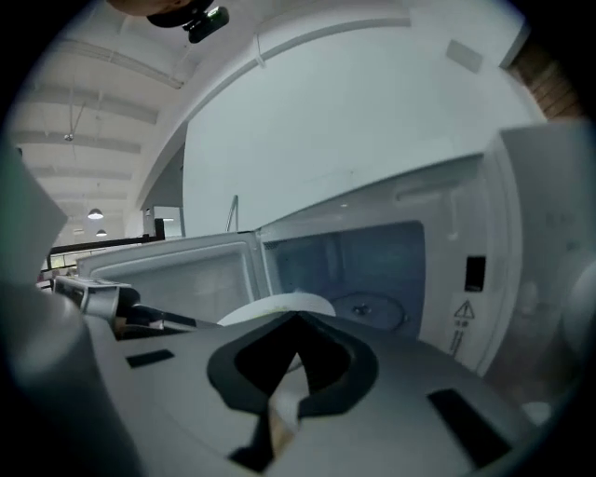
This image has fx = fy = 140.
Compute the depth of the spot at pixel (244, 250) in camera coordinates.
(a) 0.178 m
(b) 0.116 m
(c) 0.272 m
(c) 0.272 m
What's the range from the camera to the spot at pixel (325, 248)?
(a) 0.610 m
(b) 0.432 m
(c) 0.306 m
(b) 0.432 m
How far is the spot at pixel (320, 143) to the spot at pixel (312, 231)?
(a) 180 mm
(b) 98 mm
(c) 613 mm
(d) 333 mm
(c) 613 mm
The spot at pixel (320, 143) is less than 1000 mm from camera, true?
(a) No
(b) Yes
(b) Yes
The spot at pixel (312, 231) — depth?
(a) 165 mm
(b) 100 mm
(a) 165 mm
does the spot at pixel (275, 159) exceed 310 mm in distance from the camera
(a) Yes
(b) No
(a) Yes
